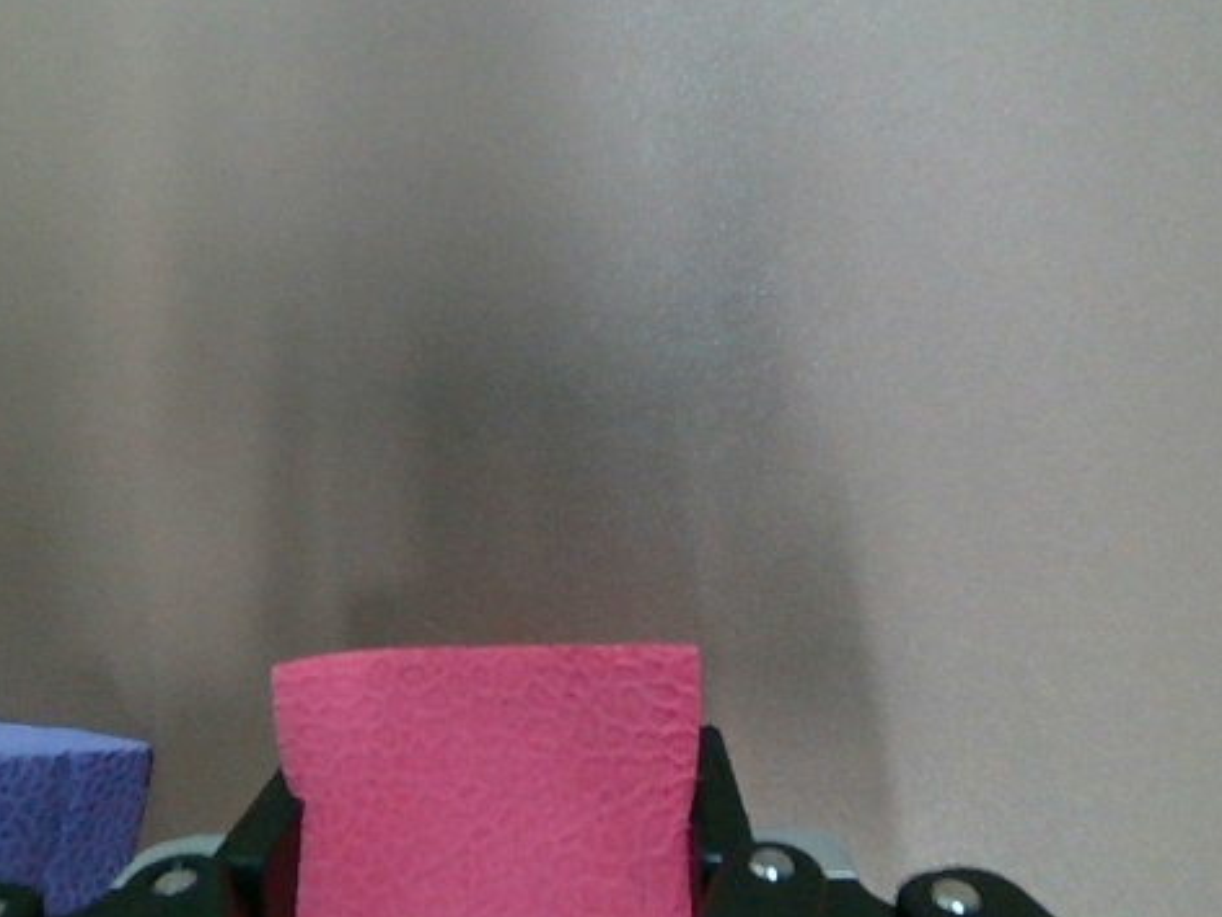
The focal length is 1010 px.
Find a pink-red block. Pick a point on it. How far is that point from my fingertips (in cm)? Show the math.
Where the fingertips would meet: pixel (509, 775), depth ≈ 16.4 cm
Pink-red block: pixel (488, 747), depth ≈ 13.3 cm
Ahead = object depth - fingertip depth = 13.3 - 16.4 = -3.1 cm
Right of the fingertips ≈ -0.1 cm
Down from the fingertips ≈ -1.5 cm
Total distance = sqrt(ahead^2 + right^2 + down^2) = sqrt((-3.1)^2 + (-0.1)^2 + (-1.5)^2) = 3.4 cm
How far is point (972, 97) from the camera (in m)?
0.214
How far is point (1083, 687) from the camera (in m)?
0.177
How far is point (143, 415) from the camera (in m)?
0.213
